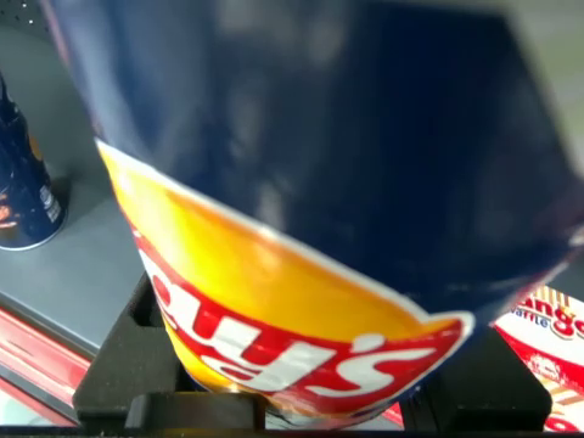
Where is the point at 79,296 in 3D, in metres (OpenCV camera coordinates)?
(-0.177, 0.065, 0.318)

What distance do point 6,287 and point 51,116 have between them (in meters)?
0.231

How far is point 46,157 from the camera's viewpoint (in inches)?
16.12

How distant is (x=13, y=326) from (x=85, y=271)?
0.220ft

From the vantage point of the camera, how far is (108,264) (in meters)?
0.342

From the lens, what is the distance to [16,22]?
467 mm

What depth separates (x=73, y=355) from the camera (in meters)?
0.292

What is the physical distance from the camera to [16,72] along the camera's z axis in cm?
49.2

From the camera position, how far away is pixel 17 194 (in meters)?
0.284

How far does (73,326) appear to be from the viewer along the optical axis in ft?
0.990

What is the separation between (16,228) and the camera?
0.993ft

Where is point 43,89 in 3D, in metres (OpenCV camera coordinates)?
(-0.315, -0.165, 0.478)

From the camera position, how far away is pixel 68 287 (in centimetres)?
32.1

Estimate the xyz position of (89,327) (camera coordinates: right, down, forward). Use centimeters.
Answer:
(-16.1, 8.7, 30.4)
